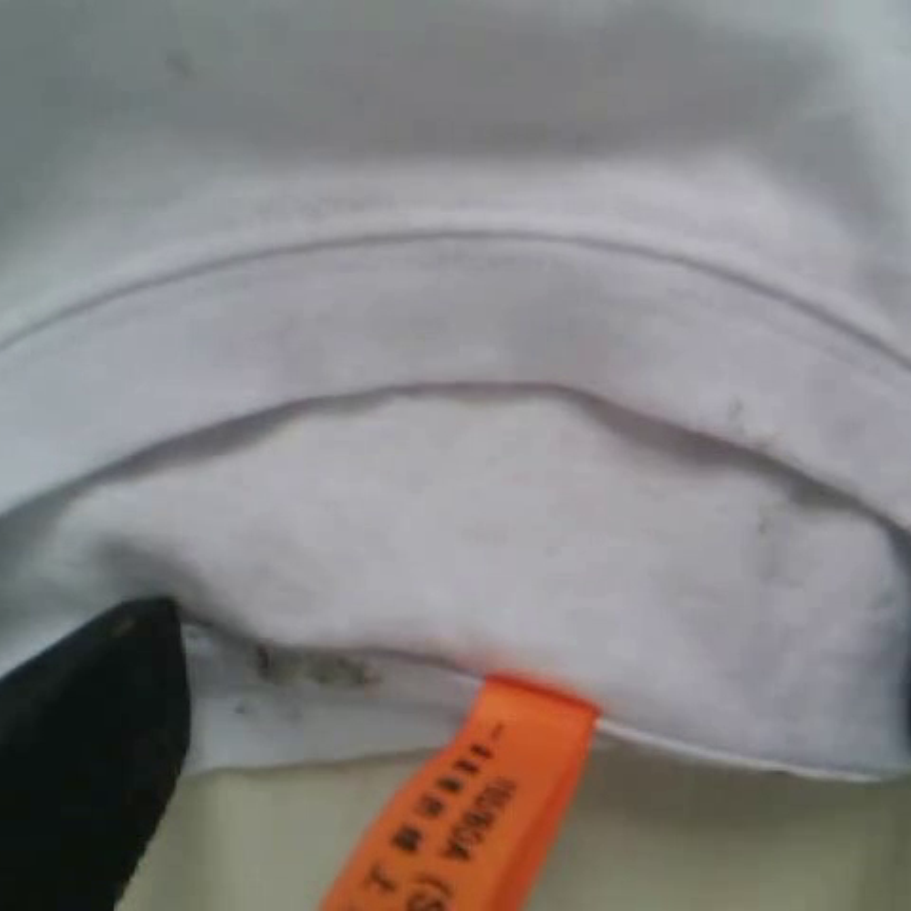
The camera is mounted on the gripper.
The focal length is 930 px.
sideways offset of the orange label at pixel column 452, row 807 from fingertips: Left 1.0 cm
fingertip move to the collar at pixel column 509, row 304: Left 0.6 cm, up 4.5 cm and forward 0.6 cm
